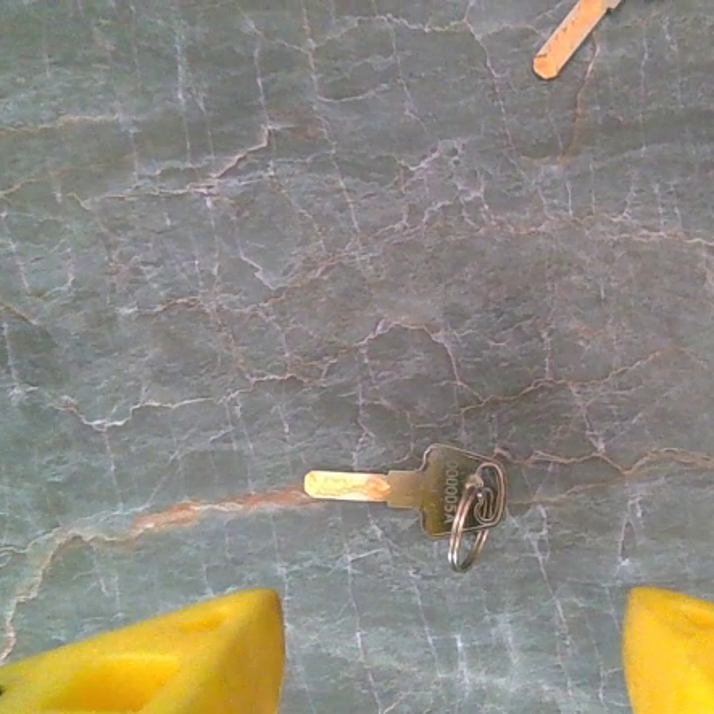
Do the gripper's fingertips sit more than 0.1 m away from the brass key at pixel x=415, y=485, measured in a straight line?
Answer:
no
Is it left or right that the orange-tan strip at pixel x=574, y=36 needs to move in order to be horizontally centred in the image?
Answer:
left
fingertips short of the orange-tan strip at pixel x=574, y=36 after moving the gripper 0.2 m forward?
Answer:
no
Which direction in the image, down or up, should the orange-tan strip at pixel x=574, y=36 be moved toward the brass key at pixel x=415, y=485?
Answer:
down
